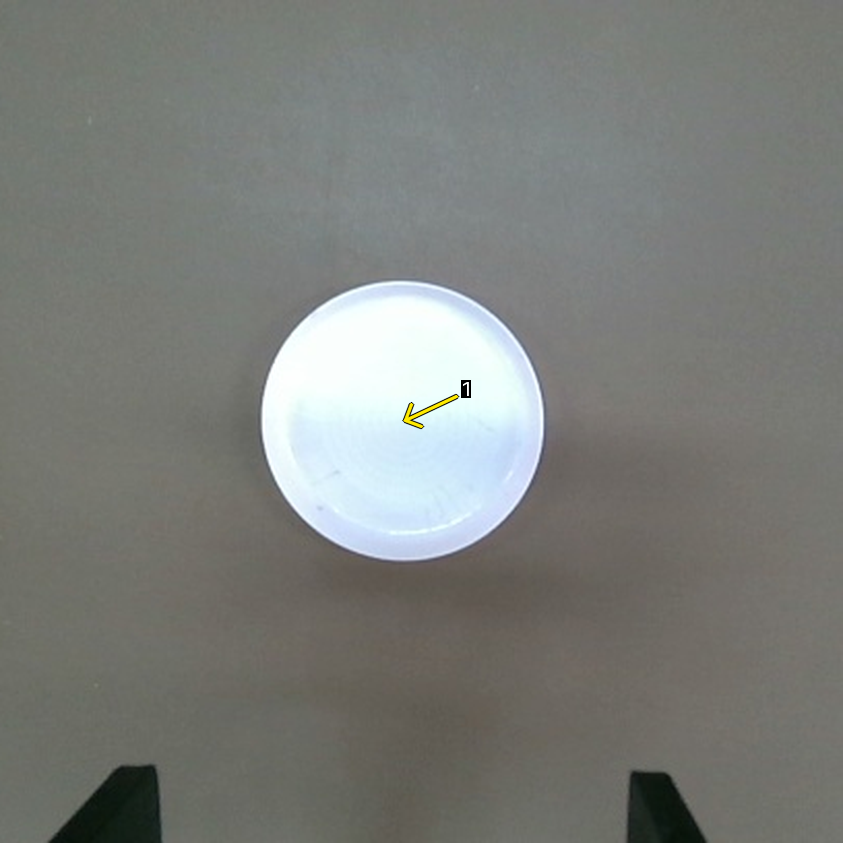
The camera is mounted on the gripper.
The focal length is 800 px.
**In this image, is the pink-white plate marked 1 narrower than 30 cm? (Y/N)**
Y.

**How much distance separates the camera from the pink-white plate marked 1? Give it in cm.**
Roughly 54.0 cm from the viewpoint.

